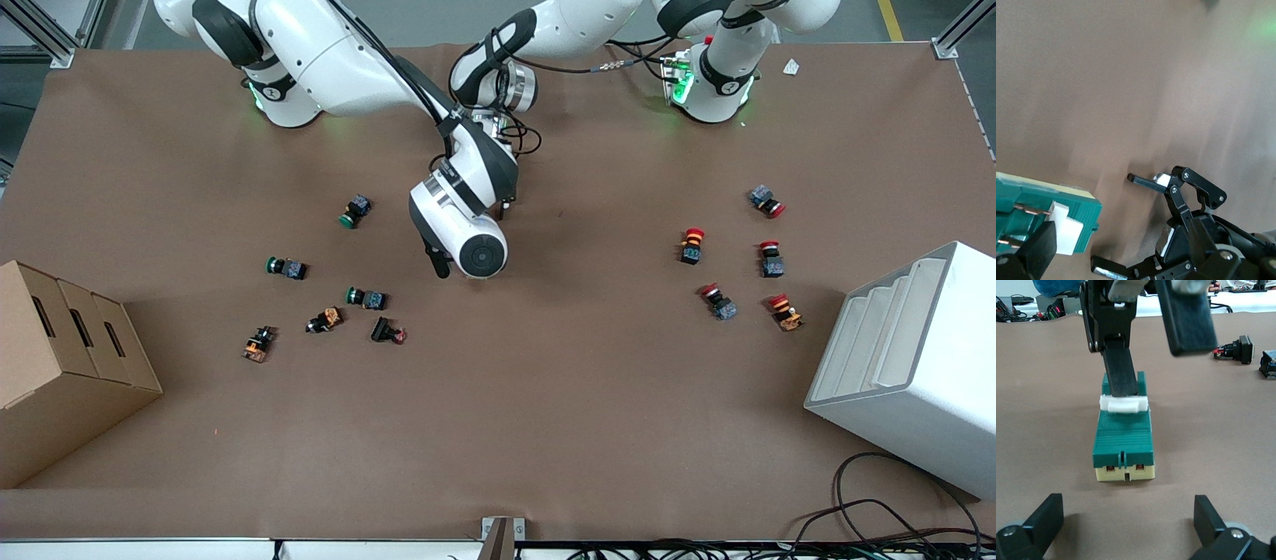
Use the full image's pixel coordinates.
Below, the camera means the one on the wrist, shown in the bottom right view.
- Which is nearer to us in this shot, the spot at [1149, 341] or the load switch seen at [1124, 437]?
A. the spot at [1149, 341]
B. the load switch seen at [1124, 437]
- B.
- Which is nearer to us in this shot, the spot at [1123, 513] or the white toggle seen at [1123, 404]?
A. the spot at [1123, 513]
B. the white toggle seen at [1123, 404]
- A.
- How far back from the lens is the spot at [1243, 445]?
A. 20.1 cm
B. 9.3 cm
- A.
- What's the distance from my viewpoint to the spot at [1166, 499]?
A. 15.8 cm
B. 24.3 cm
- A.
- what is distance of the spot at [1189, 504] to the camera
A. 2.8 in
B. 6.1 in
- B.
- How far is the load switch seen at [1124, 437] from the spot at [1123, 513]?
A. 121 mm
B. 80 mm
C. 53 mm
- C.
